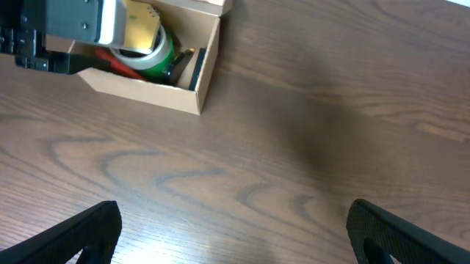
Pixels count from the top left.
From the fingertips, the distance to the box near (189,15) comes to 36.4 cm.
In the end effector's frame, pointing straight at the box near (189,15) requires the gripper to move up.
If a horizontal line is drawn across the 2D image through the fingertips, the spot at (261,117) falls above it.
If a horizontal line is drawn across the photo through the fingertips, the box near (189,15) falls above it.
